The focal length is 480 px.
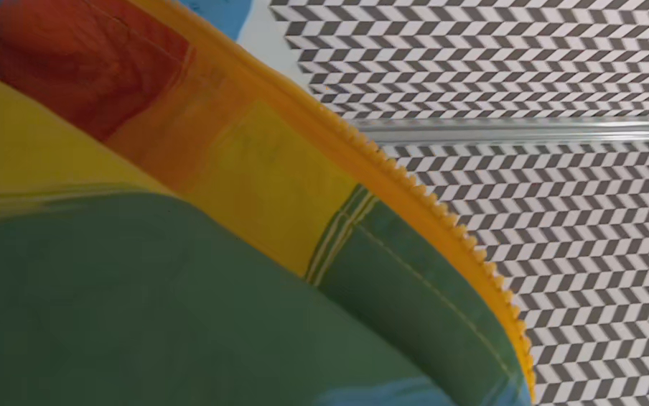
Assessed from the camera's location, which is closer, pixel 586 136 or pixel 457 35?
pixel 457 35

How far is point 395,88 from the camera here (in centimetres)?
75.7

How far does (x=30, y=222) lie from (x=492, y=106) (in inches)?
29.04

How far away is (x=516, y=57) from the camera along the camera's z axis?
0.645 m

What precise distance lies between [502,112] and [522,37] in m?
0.173

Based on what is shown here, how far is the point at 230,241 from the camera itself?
0.101 metres

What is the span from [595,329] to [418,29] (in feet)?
1.554

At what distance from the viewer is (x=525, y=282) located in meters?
0.687

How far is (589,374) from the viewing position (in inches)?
24.49

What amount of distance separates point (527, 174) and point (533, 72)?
0.525 feet

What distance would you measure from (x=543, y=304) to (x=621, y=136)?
306mm

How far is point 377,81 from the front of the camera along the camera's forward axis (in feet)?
2.463

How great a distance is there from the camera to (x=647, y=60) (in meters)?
0.597

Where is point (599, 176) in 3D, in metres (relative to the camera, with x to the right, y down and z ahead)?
(0.438, -0.038, 0.700)

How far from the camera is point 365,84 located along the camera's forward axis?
2.491ft

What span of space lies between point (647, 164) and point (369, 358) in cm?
79.1

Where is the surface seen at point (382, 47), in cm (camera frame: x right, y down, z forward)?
(8.1, -20.0, 67.9)

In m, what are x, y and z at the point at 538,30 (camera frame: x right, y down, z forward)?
(0.277, -0.216, 0.589)

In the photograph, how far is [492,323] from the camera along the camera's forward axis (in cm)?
9.2
